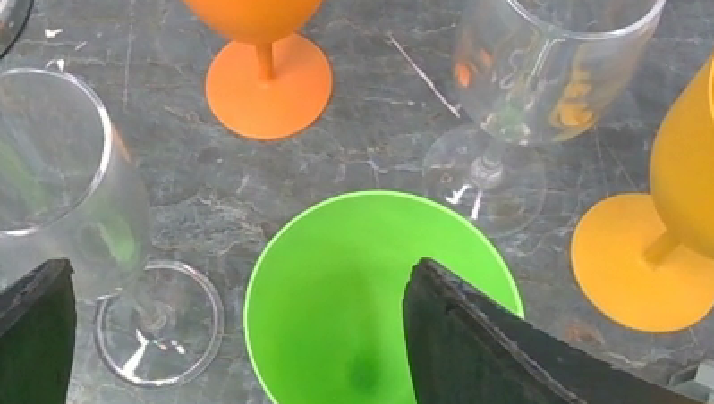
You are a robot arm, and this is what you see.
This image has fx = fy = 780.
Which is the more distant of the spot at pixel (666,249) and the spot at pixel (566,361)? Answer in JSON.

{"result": "spot at pixel (666,249)"}

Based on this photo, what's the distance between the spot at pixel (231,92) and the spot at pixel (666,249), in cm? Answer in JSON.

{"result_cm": 24.6}

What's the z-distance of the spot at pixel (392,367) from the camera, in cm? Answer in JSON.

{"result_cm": 33.2}

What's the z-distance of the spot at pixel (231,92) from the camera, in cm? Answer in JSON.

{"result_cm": 44.9}

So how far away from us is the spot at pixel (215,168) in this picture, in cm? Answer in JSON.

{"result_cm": 43.3}

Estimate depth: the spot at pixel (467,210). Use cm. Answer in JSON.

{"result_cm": 43.0}

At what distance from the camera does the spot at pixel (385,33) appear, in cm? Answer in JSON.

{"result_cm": 47.2}

